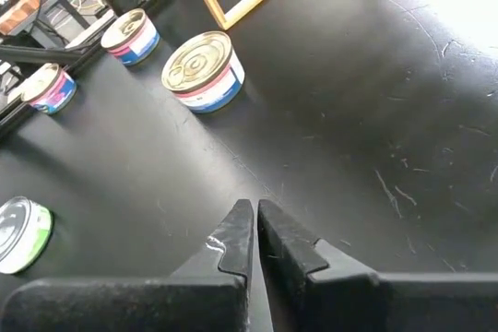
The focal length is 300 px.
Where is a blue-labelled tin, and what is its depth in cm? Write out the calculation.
Pixel: (131, 38)
Edges: (113, 56), (150, 19)
Span in the image = √((150 − 113)² + (56 − 19)²) = 52 px
True span ≈ 8.2 cm
Depth = focal length × true span ÷ span in the image = 300 × 8.2 ÷ 52 = 47.3 cm
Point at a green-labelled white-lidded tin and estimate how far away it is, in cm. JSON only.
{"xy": [14, 236], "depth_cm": 33.5}
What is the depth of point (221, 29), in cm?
42.1
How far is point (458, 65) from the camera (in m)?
0.233
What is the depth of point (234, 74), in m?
0.320
